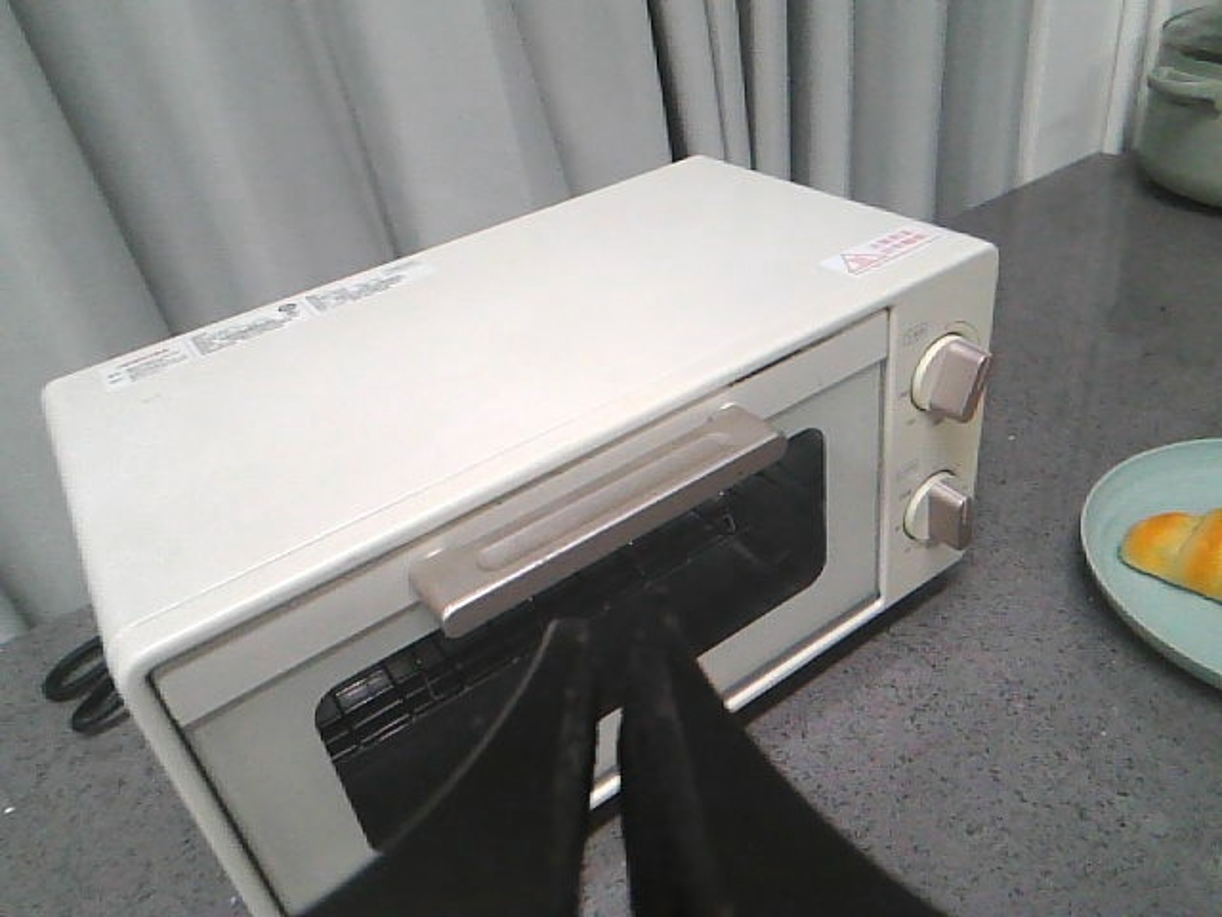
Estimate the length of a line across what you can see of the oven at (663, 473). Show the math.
True span ~ 33.4 cm
Edge pixels: (112, 668), (988, 359)
Apparent span = sqrt((988 - 112)**2 + (668 - 359)**2) = 929 px
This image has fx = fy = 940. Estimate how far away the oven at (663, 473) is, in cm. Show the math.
Depth = focal length * true span / apparent span = 940 * 33.4 / 929 = 33.8 cm
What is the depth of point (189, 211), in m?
0.558
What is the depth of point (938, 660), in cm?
46.9
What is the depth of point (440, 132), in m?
0.604
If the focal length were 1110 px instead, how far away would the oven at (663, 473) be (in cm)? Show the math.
Depth = focal length * true span / apparent span = 1110 * 33.4 / 929 = 39.9 cm
